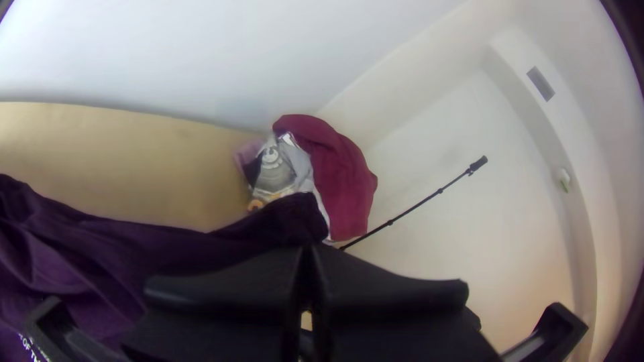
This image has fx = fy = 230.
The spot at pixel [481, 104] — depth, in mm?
roughly 1290 mm
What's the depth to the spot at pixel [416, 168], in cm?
roughly 160.3 cm
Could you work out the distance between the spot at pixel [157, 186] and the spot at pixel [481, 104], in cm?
roughly 194.1 cm
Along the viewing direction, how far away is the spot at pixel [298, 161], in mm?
roughly 479 mm
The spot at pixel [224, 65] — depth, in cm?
roughly 49.7 cm
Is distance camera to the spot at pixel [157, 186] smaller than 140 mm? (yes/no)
no
